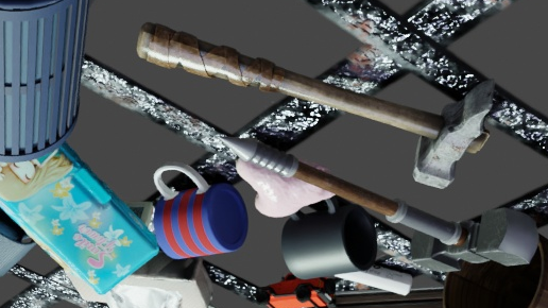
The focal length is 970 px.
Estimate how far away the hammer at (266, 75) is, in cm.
86.3
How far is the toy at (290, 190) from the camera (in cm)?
98.5
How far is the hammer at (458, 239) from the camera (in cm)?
92.4
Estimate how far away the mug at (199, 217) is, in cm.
106.4
